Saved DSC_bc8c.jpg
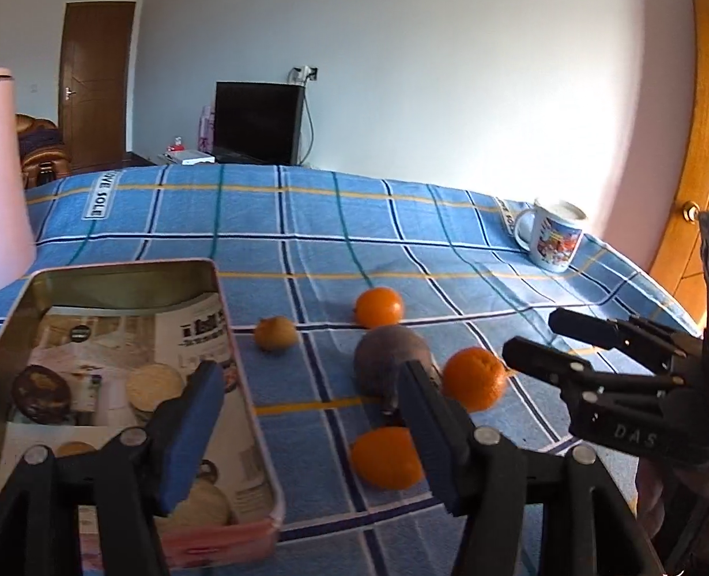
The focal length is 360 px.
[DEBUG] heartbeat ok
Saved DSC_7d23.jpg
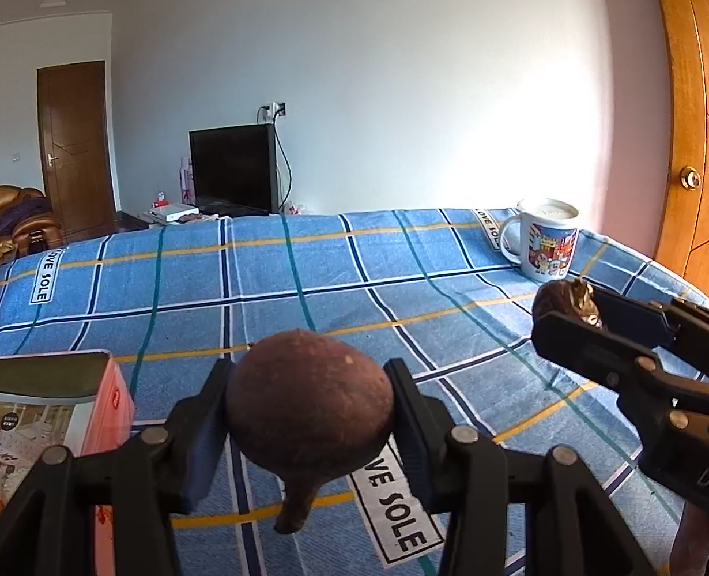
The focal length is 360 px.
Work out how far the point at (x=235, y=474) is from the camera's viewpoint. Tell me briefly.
The depth is 17.2 centimeters.
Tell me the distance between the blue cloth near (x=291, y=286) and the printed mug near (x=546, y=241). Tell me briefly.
32.8 centimeters or so.
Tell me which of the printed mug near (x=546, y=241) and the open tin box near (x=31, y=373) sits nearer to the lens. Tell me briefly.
The open tin box, I think.
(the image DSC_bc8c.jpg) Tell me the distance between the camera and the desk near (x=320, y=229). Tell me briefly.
Around 42.3 centimeters.
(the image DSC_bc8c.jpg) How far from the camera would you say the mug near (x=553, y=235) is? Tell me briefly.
47.1 centimeters.
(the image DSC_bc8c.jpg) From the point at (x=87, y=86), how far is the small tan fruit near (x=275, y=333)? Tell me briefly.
approx 442.1 centimeters
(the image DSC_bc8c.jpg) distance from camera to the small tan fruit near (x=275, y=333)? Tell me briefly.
About 23.5 centimeters from the camera.
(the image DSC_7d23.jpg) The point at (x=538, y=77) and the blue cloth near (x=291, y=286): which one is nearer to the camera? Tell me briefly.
The blue cloth near (x=291, y=286) is closest.
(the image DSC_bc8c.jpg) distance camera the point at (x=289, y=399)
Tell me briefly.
20.7 centimeters.
